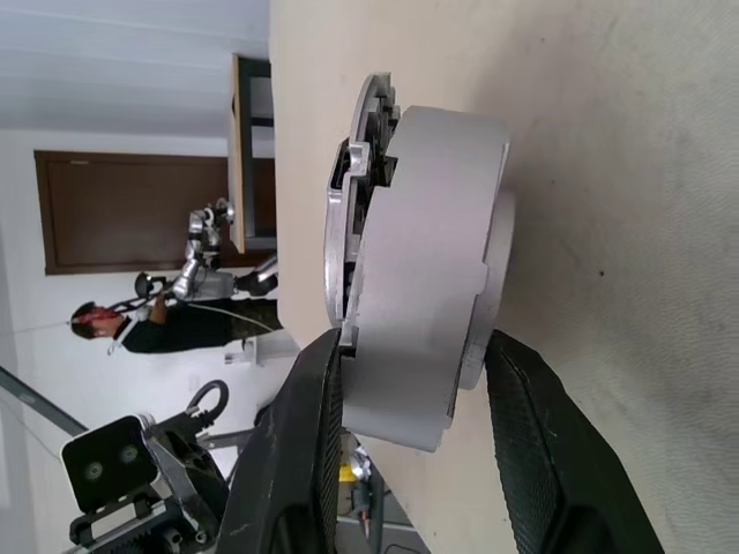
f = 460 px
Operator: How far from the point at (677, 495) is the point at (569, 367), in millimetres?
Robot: 36 mm
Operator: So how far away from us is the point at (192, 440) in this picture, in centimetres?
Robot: 22.7 cm
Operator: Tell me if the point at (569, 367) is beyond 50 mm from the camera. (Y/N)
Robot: Y
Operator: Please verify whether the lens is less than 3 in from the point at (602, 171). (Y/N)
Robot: N
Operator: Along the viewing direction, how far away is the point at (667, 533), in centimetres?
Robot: 9.7 cm
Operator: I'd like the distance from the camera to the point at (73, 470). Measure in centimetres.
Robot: 22.2 cm
